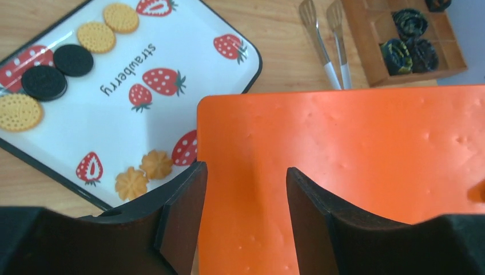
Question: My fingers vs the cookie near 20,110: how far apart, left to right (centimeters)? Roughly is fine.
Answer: Left: 28 centimeters.

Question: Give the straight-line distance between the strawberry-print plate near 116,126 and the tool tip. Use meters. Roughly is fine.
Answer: Approximately 0.27 meters.

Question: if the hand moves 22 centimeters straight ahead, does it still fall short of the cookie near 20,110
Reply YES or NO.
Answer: NO.

